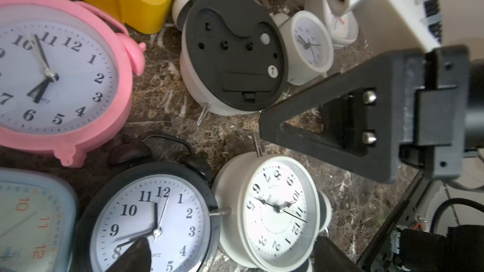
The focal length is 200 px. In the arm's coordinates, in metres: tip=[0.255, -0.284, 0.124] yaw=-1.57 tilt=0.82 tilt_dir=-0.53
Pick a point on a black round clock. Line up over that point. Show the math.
Black round clock: at (150, 229)
Going straight down, the gripper lands at: (183, 219)
Offset right in the image ~ -0.025 m
Offset up in the image ~ -0.006 m
Image right, in the arm's axes = (cos(yaw), sin(yaw)) = (cos(-1.57), sin(-1.57)) = (0.001, -1.000)
Image up, in the arm's axes = (-sin(yaw), cos(yaw)) = (1.000, 0.001)
Move = offset right * image right + offset up * image up = -0.025 * (0.001, -1.000) + (-0.006) * (1.000, 0.001) = (-0.006, 0.025) m
New position = tip + move = (0.255, -0.284) + (-0.006, 0.025) = (0.249, -0.259) m
Length of the move = sqrt((-0.006)**2 + 0.025**2) = 0.026 m
Lined up before the move (within 0.02 m)? 0.026 >= 0.02, so no
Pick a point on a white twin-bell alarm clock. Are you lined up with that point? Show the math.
White twin-bell alarm clock: at (276, 214)
Going straight down, the gripper lands at: (183, 219)
Offset right in the image ~ 0.086 m
Offset up in the image ~ 0.000 m
Image right, in the arm's axes = (cos(yaw), sin(yaw)) = (cos(-1.57), sin(-1.57)) = (0.001, -1.000)
Image up, in the arm's axes = (-sin(yaw), cos(yaw)) = (1.000, 0.001)
Move = offset right * image right + offset up * image up = 0.086 * (0.001, -1.000) + 0.000 * (1.000, 0.001) = (0.000, -0.086) m
New position = tip + move = (0.255, -0.284) + (0.000, -0.086) = (0.255, -0.370) m
Length of the move = sqrt(0.000**2 + (-0.086)**2) = 0.086 m
Lined up (within 0.02 m)? 0.086 >= 0.02, so no
